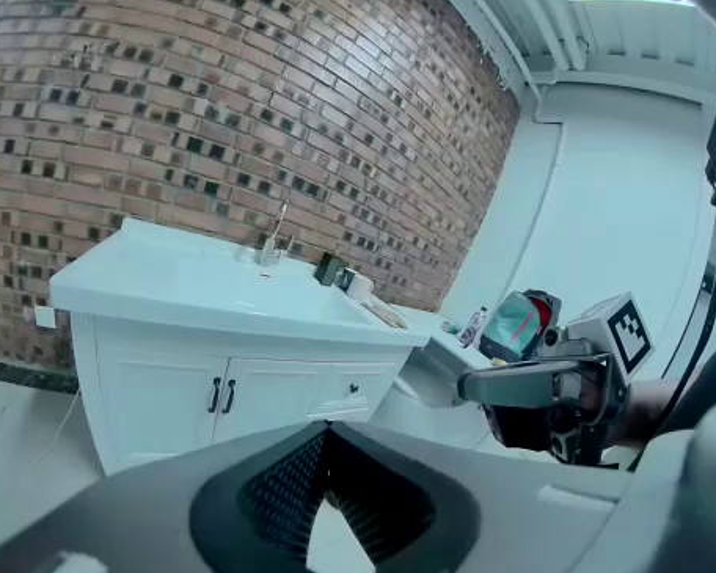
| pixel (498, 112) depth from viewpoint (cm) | 141.0 |
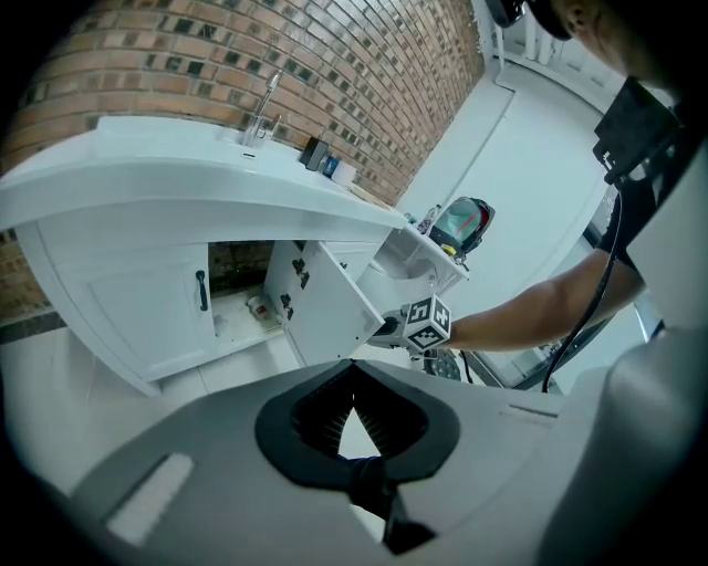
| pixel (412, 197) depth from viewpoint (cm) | 146.4 |
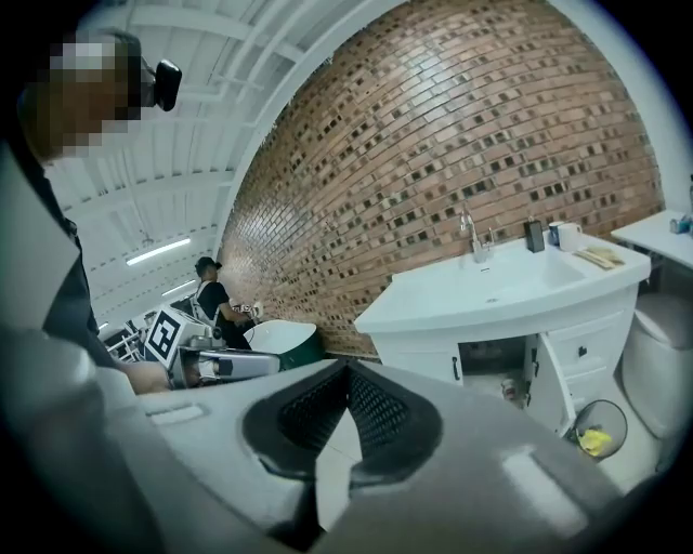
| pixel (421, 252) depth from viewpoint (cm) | 87.4 |
